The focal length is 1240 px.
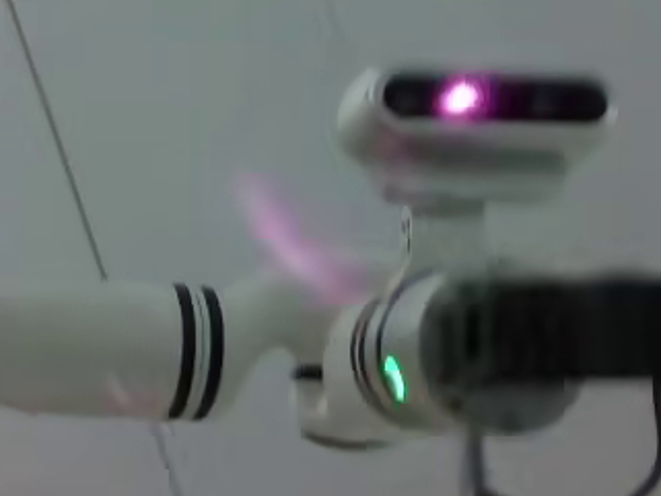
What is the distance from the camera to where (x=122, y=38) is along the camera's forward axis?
1.343 m

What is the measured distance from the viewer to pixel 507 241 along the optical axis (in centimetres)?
133.6

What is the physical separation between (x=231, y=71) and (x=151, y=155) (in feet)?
0.421

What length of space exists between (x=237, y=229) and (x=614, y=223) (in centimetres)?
40.3

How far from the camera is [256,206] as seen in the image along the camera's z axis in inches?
53.38

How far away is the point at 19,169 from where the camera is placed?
1.372 m

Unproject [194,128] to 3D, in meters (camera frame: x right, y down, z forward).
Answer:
(-0.148, -0.130, 1.350)

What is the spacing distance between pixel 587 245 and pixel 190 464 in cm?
50.0

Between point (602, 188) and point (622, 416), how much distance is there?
0.815ft

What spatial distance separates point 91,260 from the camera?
1379 millimetres

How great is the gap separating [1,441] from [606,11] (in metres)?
0.814

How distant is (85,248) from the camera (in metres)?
1.378

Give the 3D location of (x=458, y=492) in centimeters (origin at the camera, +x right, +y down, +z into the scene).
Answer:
(14.0, 26.9, 138.2)

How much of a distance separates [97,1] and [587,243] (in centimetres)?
58.7

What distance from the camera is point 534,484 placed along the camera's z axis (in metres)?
1.375

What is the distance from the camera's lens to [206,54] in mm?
1338

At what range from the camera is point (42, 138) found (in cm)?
136.5

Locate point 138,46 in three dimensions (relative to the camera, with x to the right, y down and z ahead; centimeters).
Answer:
(-20.8, -21.9, 134.3)
